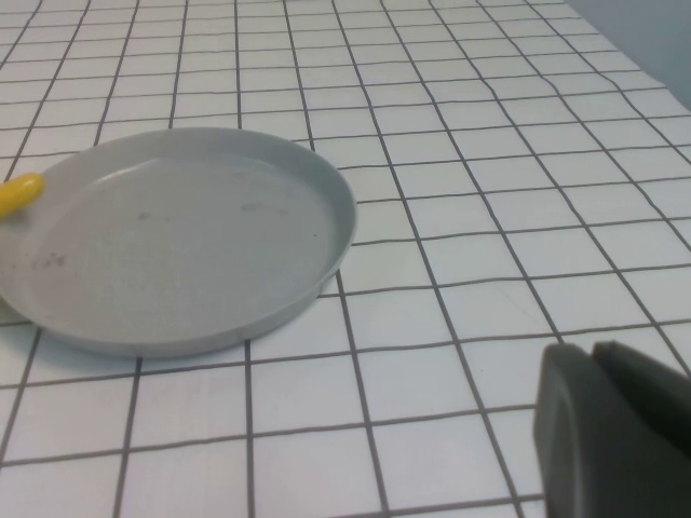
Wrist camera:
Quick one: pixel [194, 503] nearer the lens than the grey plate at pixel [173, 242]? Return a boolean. True
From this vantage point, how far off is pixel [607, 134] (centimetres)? 46.8 centimetres
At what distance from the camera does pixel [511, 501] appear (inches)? 9.9 inches
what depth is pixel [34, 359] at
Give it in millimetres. 306 millimetres
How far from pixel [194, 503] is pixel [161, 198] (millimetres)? 209 millimetres
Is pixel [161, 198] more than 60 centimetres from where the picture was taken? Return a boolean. False
